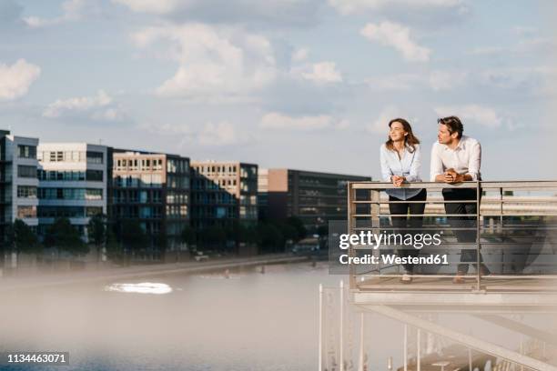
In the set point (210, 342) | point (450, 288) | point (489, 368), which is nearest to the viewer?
point (450, 288)

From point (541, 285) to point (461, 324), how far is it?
206ft

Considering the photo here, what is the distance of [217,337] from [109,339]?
7.21 metres

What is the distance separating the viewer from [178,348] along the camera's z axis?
2464 inches

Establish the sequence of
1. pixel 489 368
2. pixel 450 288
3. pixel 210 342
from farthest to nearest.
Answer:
1. pixel 210 342
2. pixel 489 368
3. pixel 450 288

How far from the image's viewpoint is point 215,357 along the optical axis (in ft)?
193

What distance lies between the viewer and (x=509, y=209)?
2873cm

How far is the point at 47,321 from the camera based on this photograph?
7669 cm

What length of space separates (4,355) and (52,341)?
544 centimetres

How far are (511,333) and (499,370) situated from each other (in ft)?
105

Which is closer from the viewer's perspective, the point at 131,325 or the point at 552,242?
the point at 552,242

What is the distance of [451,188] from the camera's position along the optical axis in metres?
10.3

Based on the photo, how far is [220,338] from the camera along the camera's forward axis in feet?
220

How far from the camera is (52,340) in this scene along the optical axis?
66.2m

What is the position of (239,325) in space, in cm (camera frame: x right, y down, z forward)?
(-282, 1024, 7388)

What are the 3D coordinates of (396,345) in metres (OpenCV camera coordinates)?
(7.28, 9.87, 62.66)

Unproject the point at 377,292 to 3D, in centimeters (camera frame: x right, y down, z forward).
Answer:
(97, 105, 992)

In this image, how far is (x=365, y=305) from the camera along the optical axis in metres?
9.92

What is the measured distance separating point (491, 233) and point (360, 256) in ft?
7.97

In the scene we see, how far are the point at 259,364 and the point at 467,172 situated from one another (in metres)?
46.3

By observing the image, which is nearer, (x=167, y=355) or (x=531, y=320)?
(x=167, y=355)

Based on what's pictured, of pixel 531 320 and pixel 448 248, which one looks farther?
pixel 531 320

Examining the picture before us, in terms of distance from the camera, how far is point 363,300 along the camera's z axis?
9906 millimetres
